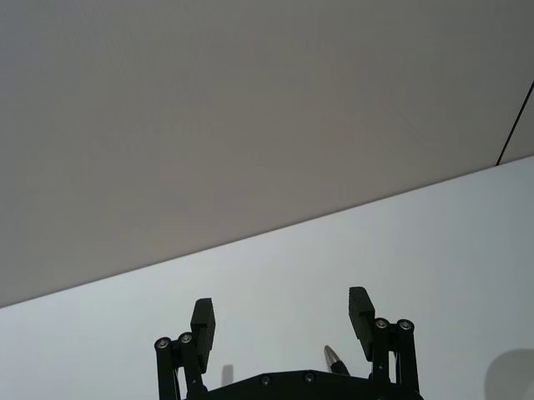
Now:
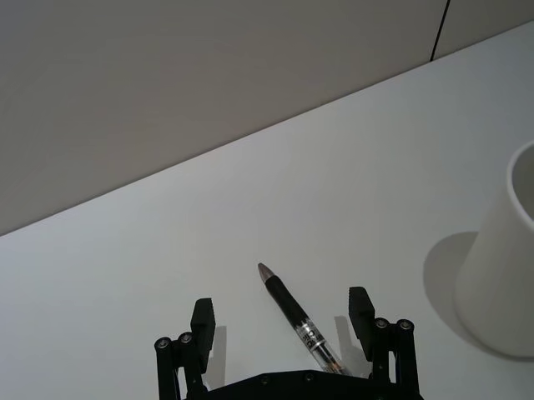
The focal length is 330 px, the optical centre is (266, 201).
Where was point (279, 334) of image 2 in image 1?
out of view
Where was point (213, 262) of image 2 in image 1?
[270, 337]
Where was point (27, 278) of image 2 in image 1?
[112, 323]
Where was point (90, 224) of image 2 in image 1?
[168, 283]
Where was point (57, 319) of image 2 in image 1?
[132, 366]
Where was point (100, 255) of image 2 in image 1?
[173, 313]
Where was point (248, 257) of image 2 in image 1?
[301, 338]
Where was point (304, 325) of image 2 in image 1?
out of view
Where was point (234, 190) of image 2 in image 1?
[294, 271]
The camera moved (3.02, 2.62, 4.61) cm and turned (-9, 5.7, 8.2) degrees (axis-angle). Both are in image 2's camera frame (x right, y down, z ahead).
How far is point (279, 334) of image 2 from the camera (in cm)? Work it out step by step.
Same point in image 1: out of view, so can't triangulate
Depth ≈ 23.3 cm
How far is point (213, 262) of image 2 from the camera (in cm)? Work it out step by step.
Same point in image 1: (270, 337)
Lens distortion: small
With the camera's turn undone = (270, 337) rotated by (9, -5.7, -8.2) degrees = (253, 280)
Shift in x = 253 - 213 = 40 px
Pixels from centre = 253 - 266 = -13 px
Depth = (focal length * move right - pixels from centre * move ahead) / shift = (330 * 3.02 - (-13) * 4.61) / 40 = (996.6 - (-59.93)) / 40 = 1056.53 / 40 = 26.4 cm
